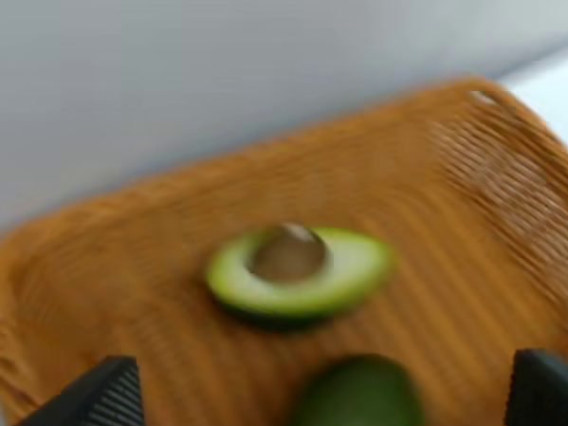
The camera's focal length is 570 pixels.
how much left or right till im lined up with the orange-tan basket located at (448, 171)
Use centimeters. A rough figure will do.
10 centimeters right
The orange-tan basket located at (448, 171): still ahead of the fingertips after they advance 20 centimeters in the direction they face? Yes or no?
yes
